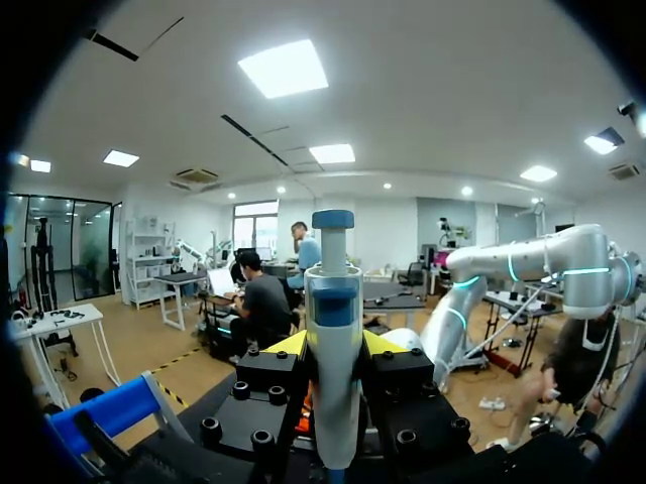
Q1. Based on this photo, what's the distance between point (446, 85) and point (209, 195) in m?
A1. 5.28

Q2. depth from camera for point (396, 161)
Report lengths in m.
A2. 3.24

Q3. Is point (375, 238) farther from the camera than point (207, 347), or is it the other way around?
A3. point (375, 238)

Q4. does point (209, 195) sit closer to the lens than point (252, 221) does
A4. Yes

Q5. Compute the depth of point (446, 85) in camera coordinates. Report lengths in m.
A5. 1.24

